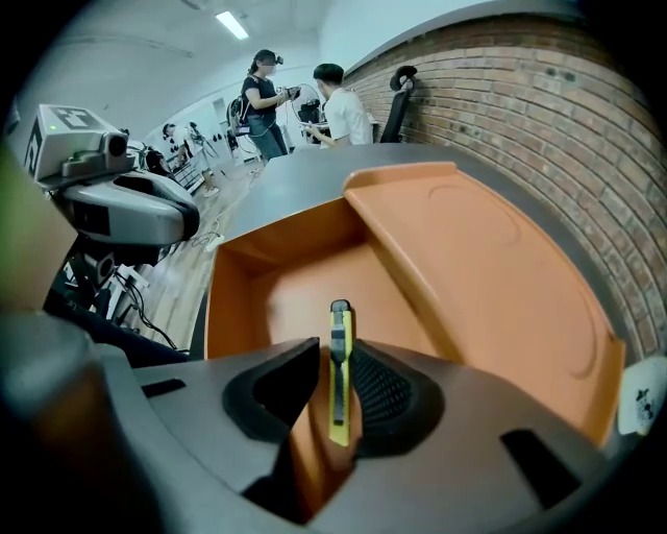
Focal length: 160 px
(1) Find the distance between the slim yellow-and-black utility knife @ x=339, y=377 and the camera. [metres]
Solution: about 0.103 m
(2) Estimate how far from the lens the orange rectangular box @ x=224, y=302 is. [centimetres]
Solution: about 10.0 cm
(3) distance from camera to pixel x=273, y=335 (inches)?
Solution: about 4.7 in
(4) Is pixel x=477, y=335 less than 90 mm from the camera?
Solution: yes
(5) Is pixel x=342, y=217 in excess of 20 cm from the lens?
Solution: no
